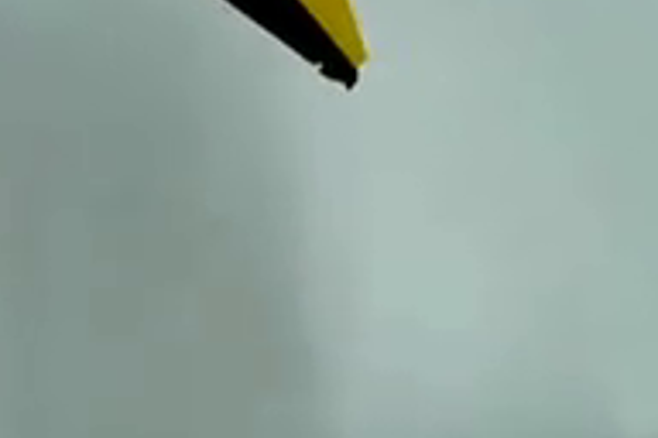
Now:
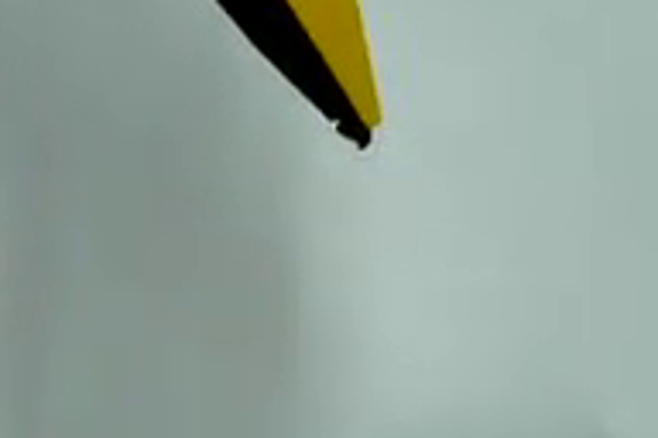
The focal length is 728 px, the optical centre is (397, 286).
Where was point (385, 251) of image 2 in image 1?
[365, 244]
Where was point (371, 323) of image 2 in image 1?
[356, 318]
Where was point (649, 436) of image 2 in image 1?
[648, 411]
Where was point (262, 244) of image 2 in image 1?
[241, 247]
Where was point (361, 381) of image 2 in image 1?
[350, 377]
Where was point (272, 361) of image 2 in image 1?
[259, 363]
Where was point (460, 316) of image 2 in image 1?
[446, 304]
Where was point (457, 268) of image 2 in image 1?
[439, 256]
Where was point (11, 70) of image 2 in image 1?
out of view
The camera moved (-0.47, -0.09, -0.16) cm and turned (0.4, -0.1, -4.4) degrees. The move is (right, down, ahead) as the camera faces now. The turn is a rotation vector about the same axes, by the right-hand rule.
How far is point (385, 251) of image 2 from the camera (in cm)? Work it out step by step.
In image 1: (365, 244)
Lens distortion: small
With the camera's turn undone = (365, 244) rotated by (-0.4, 0.1, 4.4) degrees = (369, 247)
Parallax in x = 369 - 385 = -16 px
Pixels from centre = 369 - 397 = -28 px
Depth = (focal length * move right - pixels from centre * move ahead) / parallax = (728 * (-0.47) - (-28) * (-0.16)) / (-16) = (-342.16 - 4.48) / (-16) = -346.64 / (-16) = 21.7 cm
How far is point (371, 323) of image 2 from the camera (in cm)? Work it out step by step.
In image 1: (356, 318)
Lens distortion: small
With the camera's turn undone = (356, 318) rotated by (-0.4, 0.1, 4.4) degrees = (355, 320)
Parallax in x = 355 - 371 = -16 px
Pixels from centre = 355 - 397 = -42 px
Depth = (focal length * move right - pixels from centre * move ahead) / parallax = (728 * (-0.47) - (-42) * (-0.16)) / (-16) = (-342.16 - 6.72) / (-16) = -348.88 / (-16) = 21.8 cm
